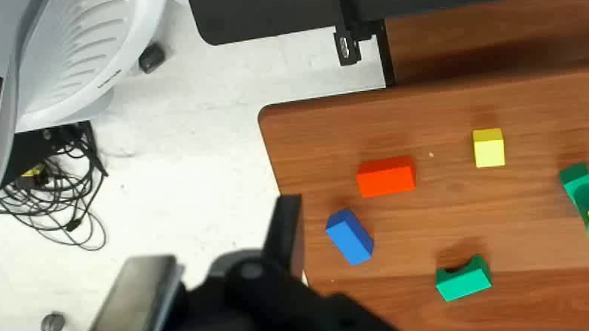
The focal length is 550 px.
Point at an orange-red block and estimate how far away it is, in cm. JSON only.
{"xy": [387, 175], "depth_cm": 60.9}
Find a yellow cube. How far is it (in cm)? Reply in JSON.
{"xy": [486, 138], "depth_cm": 58.4}
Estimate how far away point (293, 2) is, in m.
0.556
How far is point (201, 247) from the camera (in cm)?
174.1
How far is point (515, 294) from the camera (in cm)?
69.5
